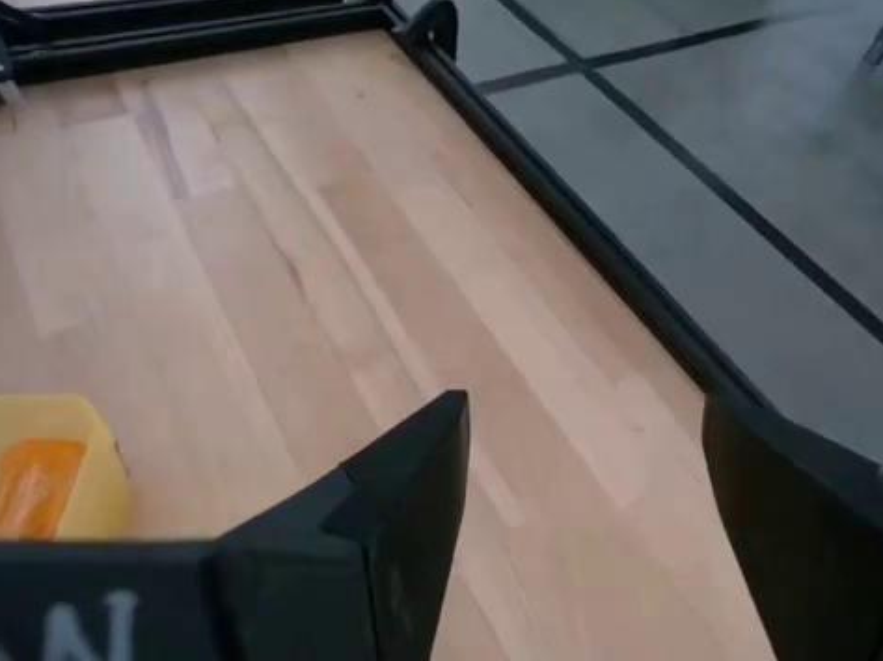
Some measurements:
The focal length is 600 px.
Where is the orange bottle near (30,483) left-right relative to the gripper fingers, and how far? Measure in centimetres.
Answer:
left: 22.4 centimetres
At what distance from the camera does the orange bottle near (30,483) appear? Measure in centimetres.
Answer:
about 25.7 centimetres
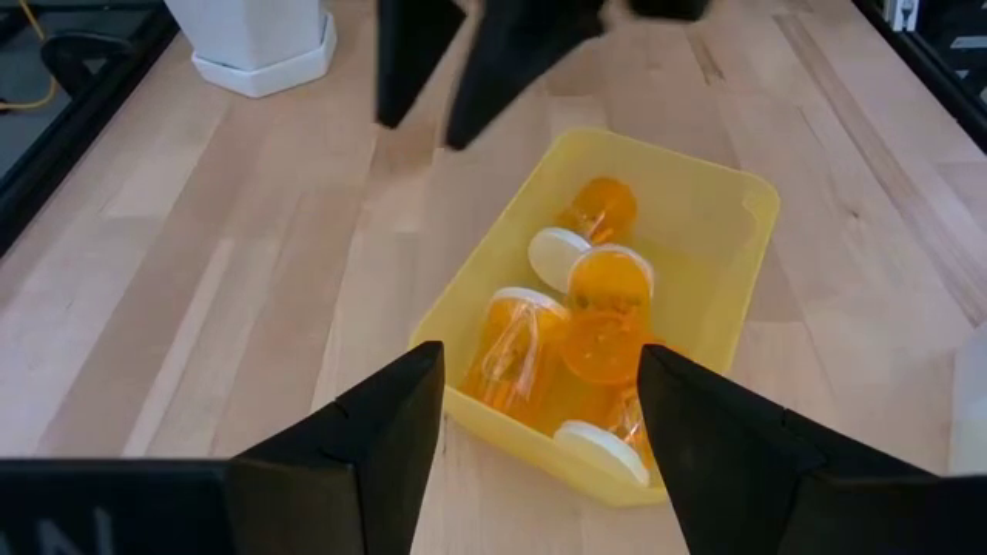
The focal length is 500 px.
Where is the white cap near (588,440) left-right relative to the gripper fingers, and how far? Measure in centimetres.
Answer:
right: 2.7 centimetres
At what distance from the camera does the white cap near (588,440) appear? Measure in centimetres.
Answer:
about 20.5 centimetres
